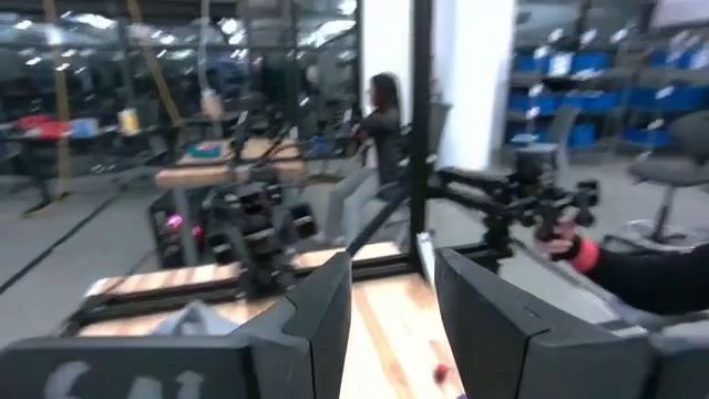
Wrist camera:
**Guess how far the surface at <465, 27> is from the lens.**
~4.25 metres

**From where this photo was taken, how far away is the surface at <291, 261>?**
~0.87 metres

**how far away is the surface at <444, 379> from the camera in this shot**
~0.57 metres

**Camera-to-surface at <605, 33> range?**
~4.64 metres

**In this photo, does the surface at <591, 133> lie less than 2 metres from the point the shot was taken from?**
no

